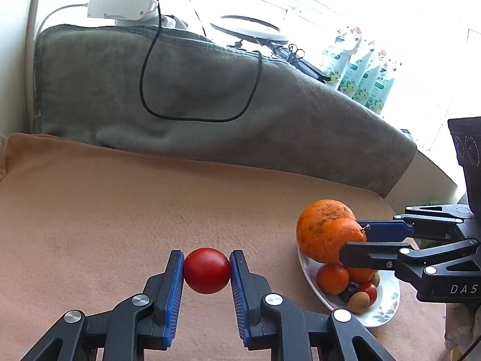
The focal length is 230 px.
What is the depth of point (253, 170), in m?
0.376
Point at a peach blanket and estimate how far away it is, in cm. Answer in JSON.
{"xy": [101, 230], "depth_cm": 22.8}
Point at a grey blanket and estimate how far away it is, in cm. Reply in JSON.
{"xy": [212, 101], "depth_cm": 29.8}
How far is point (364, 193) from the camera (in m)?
0.457
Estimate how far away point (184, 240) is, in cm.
25.0
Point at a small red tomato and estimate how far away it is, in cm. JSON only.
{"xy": [207, 275], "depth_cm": 10.8}
